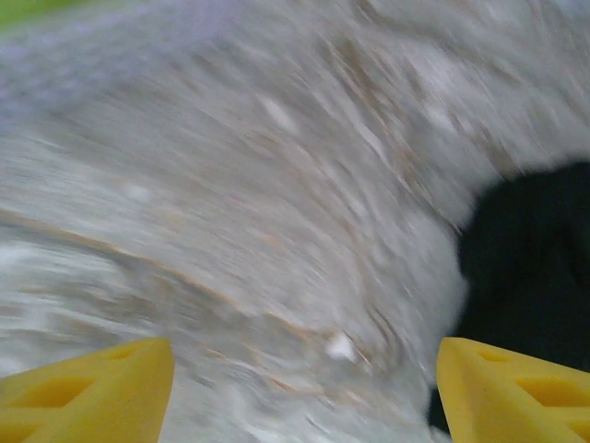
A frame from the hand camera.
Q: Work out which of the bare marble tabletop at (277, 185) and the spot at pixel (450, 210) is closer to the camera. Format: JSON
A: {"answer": "bare marble tabletop at (277, 185)"}
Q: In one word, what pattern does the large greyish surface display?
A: Marbled
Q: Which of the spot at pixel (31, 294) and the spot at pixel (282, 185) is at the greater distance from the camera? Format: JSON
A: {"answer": "spot at pixel (282, 185)"}
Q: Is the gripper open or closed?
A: It is open.
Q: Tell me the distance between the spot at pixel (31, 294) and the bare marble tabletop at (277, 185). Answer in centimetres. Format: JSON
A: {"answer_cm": 16.2}
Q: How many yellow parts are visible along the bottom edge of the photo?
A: Two yellow parts are visible.
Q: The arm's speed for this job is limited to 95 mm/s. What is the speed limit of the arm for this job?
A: 95 mm/s
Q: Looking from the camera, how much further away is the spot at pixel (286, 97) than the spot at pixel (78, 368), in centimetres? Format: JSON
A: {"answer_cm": 19.9}
